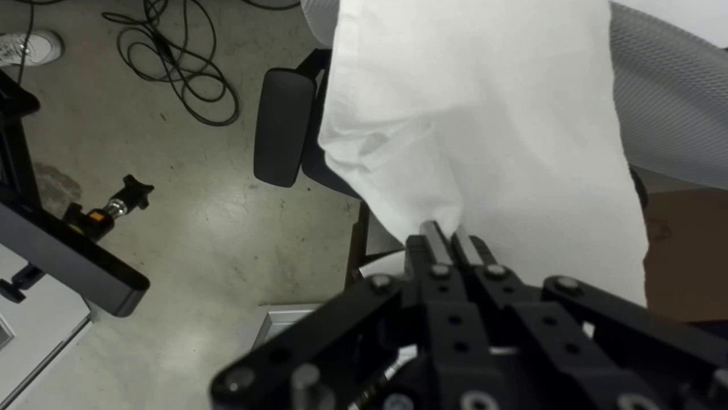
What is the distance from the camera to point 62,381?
111.16 inches

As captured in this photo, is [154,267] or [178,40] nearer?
[178,40]

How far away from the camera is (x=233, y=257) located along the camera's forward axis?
1994 millimetres

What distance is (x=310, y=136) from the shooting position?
3.354 feet

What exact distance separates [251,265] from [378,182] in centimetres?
192.7

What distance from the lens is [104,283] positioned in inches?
15.17

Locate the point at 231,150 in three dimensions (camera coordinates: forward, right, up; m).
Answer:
(1.677, -0.535, 0.223)

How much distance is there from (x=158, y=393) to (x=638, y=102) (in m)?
3.153

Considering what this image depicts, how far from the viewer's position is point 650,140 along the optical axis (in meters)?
0.369

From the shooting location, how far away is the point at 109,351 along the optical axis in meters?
2.577

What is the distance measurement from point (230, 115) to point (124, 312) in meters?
1.314

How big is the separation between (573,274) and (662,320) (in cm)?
6.6

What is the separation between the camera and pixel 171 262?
2.075 meters

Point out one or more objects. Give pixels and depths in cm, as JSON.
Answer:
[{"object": "white towel", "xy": [489, 114], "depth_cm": 19.3}, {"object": "armrest", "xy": [284, 125], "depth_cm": 79.6}]

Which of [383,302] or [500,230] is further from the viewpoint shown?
[500,230]

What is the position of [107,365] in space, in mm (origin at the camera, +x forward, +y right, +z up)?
(2659, -1632, -1017)

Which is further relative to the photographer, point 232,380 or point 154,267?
point 154,267

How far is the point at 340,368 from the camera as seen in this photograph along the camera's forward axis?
0.329 ft
